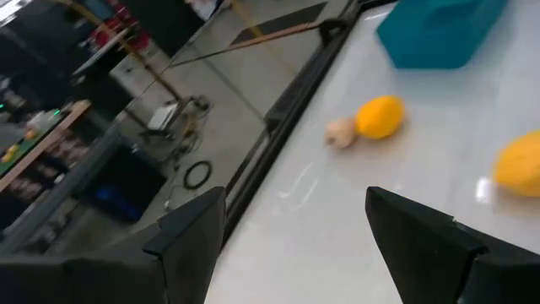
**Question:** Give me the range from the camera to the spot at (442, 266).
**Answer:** 0.07 m

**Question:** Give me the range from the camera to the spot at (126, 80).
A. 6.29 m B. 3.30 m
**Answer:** B

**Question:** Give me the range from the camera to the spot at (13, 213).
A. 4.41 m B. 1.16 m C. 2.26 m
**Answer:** C

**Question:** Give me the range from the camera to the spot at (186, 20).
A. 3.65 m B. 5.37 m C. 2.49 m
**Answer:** A

